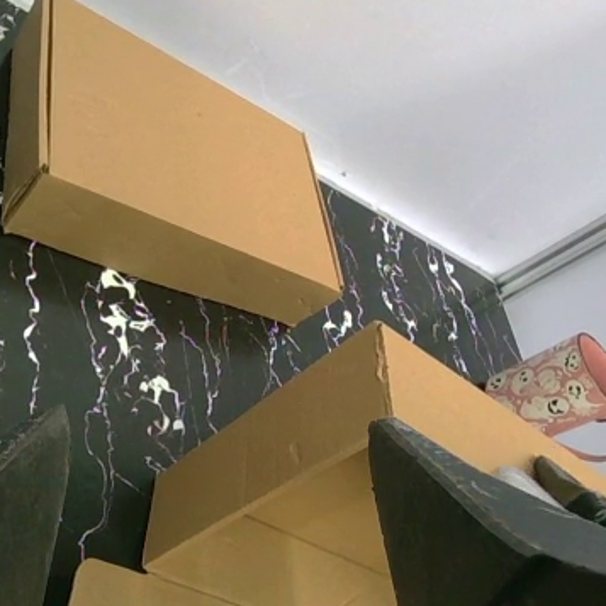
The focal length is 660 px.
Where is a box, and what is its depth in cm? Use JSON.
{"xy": [148, 172], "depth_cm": 44.3}
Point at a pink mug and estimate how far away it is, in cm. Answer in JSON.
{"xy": [566, 387], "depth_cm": 66.8}
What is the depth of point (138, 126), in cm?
45.9
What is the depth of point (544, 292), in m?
0.94
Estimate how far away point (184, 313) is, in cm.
49.3
